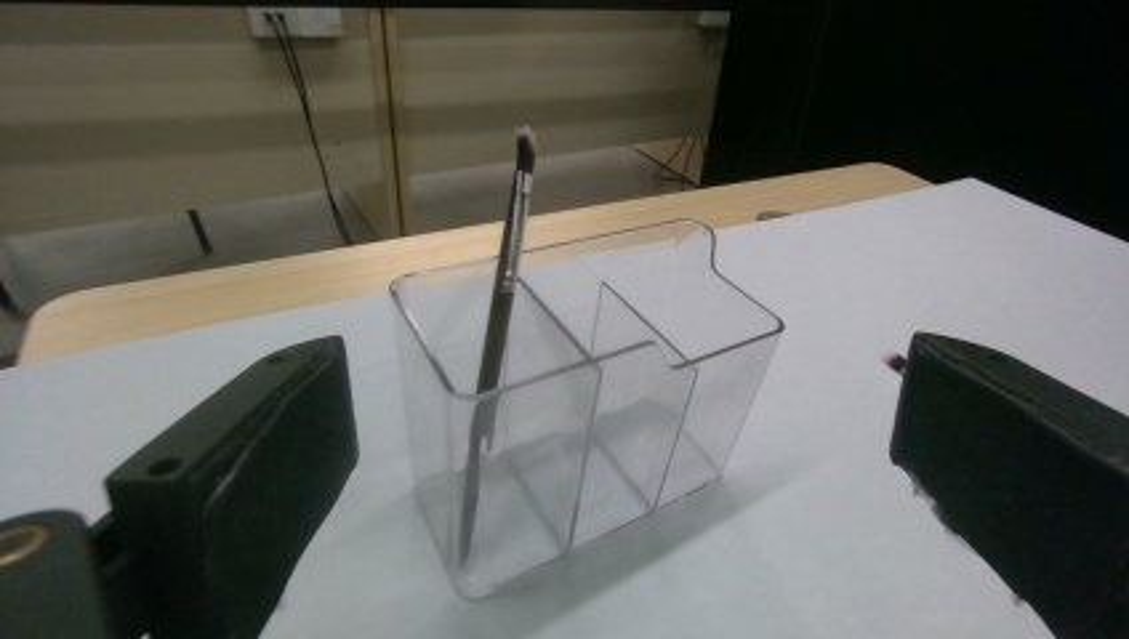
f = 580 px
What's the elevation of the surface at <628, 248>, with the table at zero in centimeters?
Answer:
about 9.3 cm
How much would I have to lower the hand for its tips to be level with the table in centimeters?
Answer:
about 13.1 cm
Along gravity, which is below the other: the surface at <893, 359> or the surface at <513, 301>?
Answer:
the surface at <893, 359>
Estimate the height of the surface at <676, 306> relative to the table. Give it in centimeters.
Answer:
about 6.4 cm
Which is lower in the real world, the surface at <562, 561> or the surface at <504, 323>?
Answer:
the surface at <562, 561>
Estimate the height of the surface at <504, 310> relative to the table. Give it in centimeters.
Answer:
about 8.9 cm
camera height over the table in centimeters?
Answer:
about 20.3 cm
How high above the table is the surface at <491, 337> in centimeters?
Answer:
about 8.0 cm
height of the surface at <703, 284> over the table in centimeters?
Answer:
about 7.9 cm
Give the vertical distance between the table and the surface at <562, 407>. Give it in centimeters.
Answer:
about 8.7 cm
